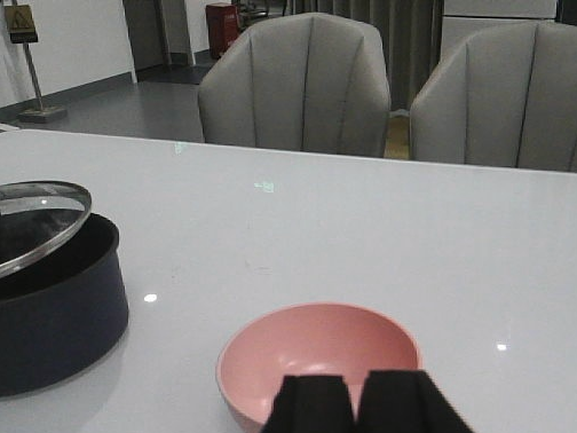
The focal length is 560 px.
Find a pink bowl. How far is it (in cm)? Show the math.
Position in the image: (347, 340)
Edges: (220, 385), (409, 335)
Size in the image = sqrt((409 - 220)^2 + (385 - 335)^2) = 196 px
Actual size ≈ 13.6 cm
Distance from the camera = focal length * actual size / size in the image = 560 * 13.6 / 196 = 38.9 cm
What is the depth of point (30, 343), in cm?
40.7
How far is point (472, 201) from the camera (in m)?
0.758
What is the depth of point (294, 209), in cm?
74.0
